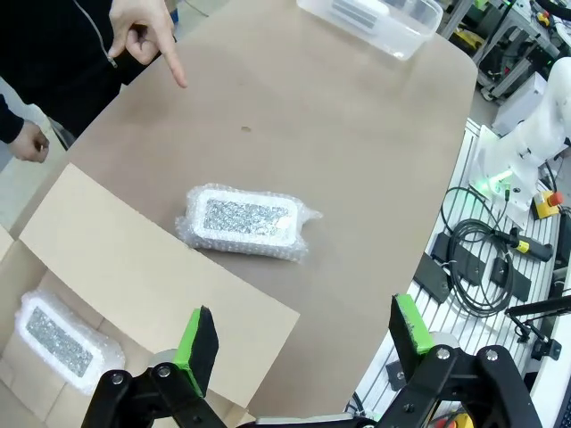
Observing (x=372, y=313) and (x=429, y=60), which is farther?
(x=429, y=60)

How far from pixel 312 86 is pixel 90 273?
57.1cm

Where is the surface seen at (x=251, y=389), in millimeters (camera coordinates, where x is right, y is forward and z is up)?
(-31, 328, -188)

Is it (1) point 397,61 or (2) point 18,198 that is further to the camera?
(2) point 18,198

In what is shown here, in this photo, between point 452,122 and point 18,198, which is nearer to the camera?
point 452,122

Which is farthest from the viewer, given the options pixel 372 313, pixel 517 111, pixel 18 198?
pixel 517 111

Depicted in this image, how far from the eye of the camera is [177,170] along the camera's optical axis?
0.515 m

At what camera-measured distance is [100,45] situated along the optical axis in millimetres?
502

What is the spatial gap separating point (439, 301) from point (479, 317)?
13.2cm

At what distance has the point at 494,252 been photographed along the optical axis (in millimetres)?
674

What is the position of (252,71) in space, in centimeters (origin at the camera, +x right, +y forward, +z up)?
(-5.6, 63.5, 31.6)

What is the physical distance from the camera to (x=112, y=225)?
350 millimetres

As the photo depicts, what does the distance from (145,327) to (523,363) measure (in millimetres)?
896

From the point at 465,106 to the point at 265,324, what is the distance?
0.799 meters

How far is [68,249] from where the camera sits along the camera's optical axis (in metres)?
0.326

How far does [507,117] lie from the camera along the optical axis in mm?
1420

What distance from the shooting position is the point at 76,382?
35.5 cm

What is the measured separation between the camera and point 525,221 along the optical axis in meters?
0.717

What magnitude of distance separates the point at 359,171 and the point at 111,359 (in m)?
0.538

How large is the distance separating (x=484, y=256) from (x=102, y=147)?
84.6 cm

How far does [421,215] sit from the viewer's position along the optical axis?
61.7 cm

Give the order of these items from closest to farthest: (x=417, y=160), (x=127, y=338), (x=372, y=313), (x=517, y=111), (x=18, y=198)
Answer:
(x=127, y=338), (x=372, y=313), (x=417, y=160), (x=18, y=198), (x=517, y=111)

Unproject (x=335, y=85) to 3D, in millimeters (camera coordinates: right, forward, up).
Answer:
(128, 684, 308)
